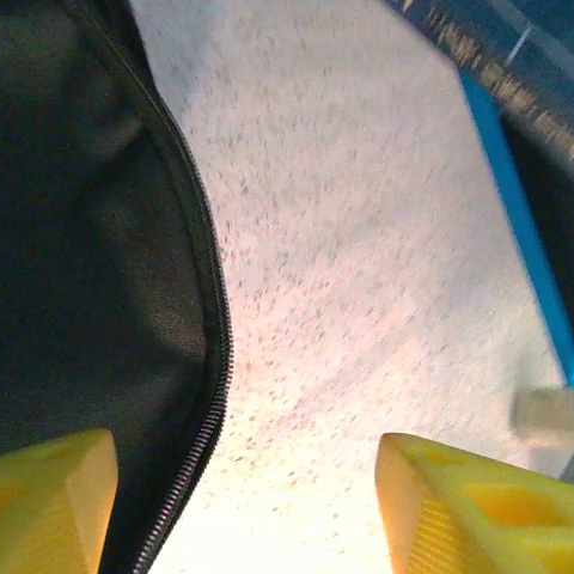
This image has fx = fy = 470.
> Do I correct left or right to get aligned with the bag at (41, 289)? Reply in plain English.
To bring the tool in line with the bag at (41, 289), nudge it left.
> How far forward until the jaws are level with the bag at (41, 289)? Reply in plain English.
To be level with the bag at (41, 289), the gripper must still advance 63 mm.
